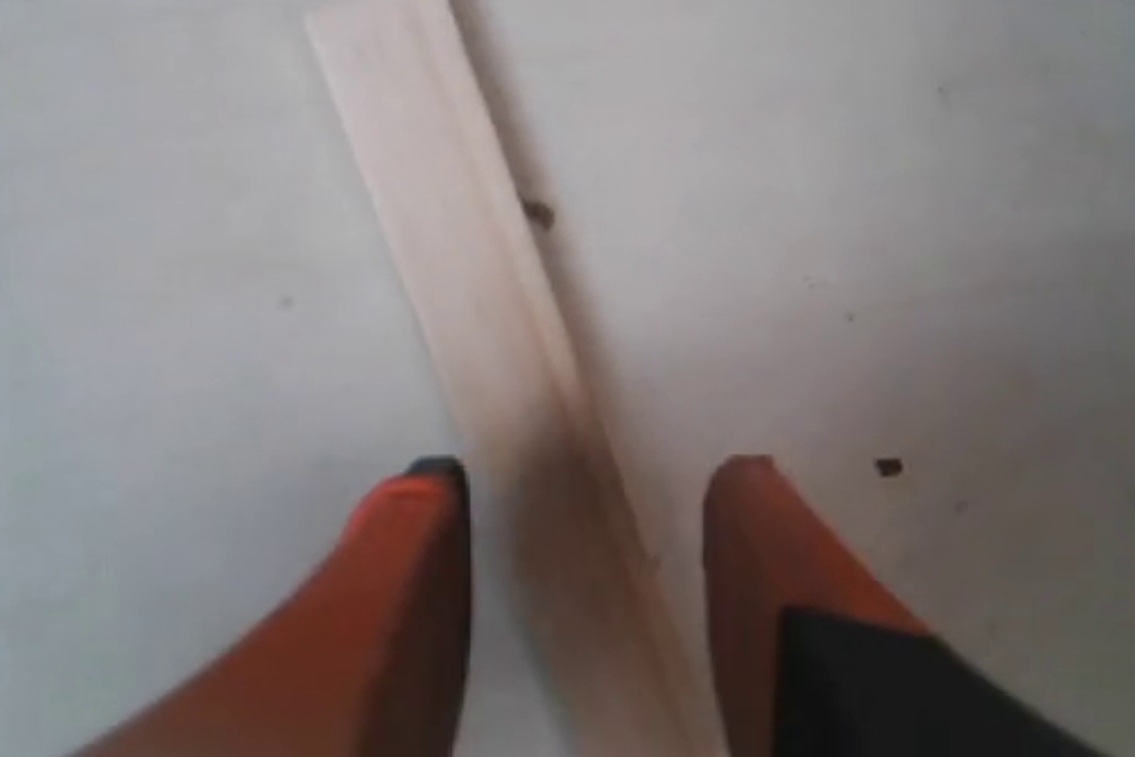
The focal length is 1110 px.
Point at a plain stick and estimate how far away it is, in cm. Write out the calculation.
Location: (507, 383)
Edges: (453, 416), (580, 369)
Apparent size = sqrt((580 - 453)**2 + (416 - 369)**2) = 135 px
Real size ~ 1.8 cm
Depth = focal length * real size / apparent size = 1110 * 1.8 / 135 = 14.8 cm
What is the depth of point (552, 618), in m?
0.147
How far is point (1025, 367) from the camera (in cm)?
17.0
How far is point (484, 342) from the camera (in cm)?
15.0
